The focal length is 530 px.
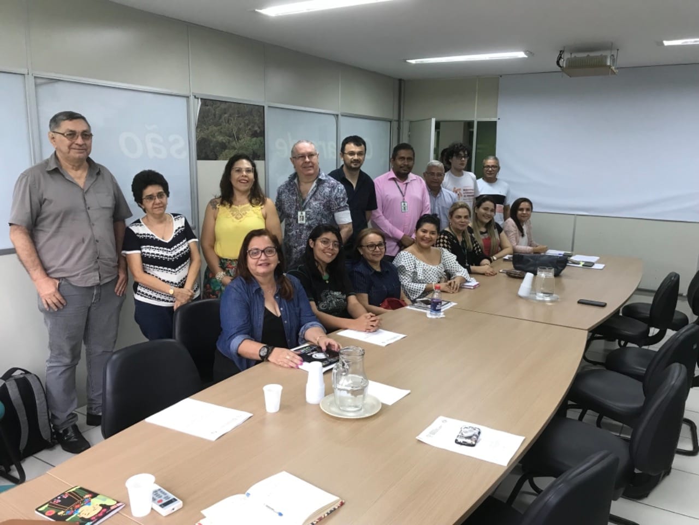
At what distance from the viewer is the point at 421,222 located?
150 inches

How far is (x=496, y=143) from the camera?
7133 mm

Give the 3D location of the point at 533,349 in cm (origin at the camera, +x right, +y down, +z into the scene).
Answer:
(91, 43, 261)

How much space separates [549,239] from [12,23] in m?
6.22

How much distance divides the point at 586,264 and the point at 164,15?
13.7 ft

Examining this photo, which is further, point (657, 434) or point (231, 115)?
point (231, 115)

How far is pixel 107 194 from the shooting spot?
10.4 ft

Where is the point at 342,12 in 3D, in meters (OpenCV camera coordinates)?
(-0.05, -1.81, 3.84)

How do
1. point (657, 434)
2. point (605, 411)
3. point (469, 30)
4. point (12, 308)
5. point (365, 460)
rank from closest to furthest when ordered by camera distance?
point (365, 460), point (657, 434), point (605, 411), point (12, 308), point (469, 30)

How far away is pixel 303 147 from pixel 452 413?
237cm

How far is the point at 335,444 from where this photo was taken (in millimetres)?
1670

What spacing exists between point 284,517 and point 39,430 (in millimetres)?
2419

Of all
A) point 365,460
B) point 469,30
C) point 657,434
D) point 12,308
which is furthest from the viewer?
point 469,30

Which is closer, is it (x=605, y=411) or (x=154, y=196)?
(x=605, y=411)

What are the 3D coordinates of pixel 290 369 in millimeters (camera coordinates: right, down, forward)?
(-252, 460, 2266)

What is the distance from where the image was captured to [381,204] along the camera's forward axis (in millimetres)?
4684

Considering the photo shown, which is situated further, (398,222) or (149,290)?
(398,222)

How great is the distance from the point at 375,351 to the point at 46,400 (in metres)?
2.01

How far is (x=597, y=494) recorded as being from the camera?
1.32m

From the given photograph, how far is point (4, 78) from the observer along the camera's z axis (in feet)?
10.1

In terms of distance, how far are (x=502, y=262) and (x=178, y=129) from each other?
3130mm

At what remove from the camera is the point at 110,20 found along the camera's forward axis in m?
3.57

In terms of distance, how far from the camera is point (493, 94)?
6.98 metres
